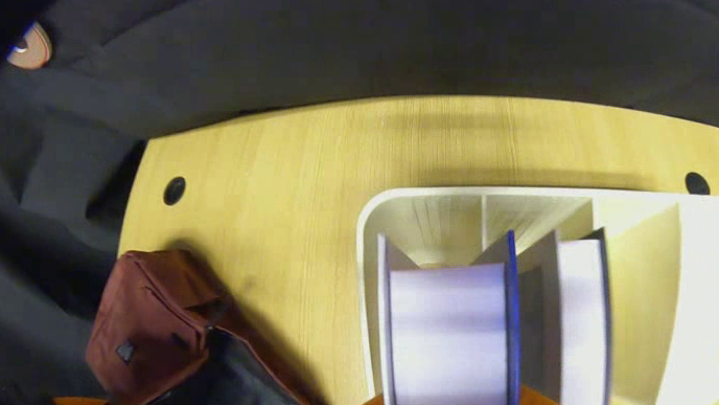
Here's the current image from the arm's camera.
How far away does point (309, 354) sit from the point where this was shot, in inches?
15.1 in or so.
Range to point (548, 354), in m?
Approximately 0.148 m.
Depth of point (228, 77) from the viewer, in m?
Close to 0.350 m.
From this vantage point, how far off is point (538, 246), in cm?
It's 17.6 cm away.
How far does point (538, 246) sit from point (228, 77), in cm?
~37.2 cm
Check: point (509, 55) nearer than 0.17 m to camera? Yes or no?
no
